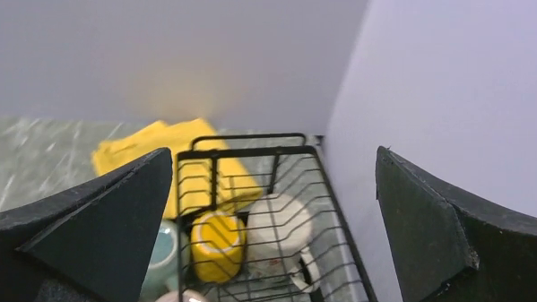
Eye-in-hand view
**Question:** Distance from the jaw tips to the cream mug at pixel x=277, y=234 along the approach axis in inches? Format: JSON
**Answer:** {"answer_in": 4.6}

